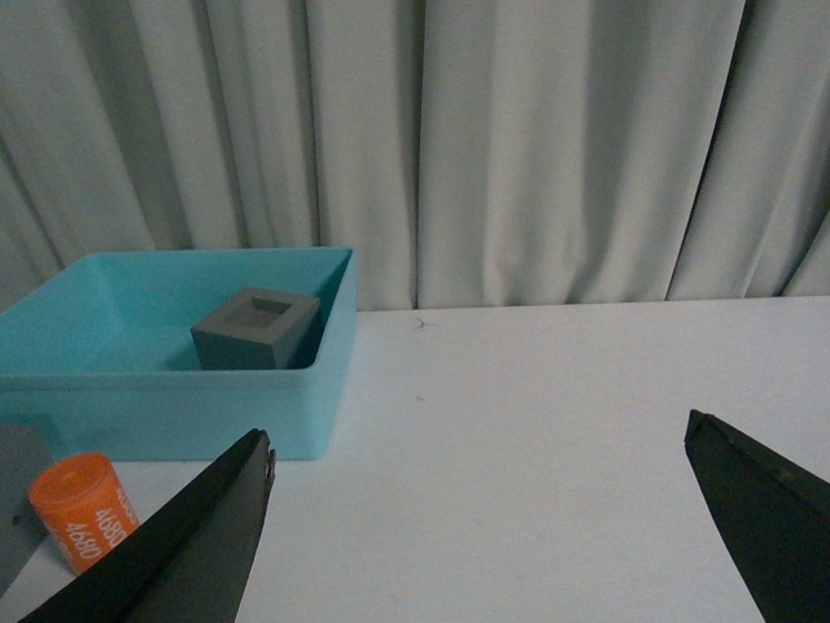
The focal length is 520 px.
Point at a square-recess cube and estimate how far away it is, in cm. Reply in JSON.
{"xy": [261, 330], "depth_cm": 47.7}
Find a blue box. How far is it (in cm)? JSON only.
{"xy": [127, 356], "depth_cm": 60.0}
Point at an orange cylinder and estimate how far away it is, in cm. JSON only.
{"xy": [82, 505], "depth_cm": 32.1}
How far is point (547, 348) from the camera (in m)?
0.593
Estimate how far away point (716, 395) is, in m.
0.517
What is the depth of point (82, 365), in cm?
57.3
